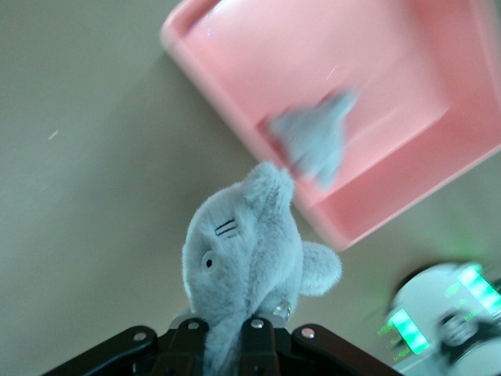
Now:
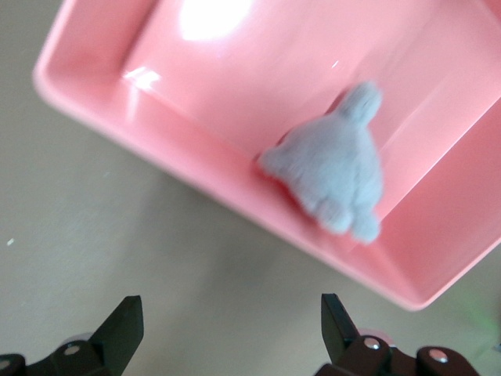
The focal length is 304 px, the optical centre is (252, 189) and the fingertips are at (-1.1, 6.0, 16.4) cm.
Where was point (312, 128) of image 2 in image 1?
[306, 110]
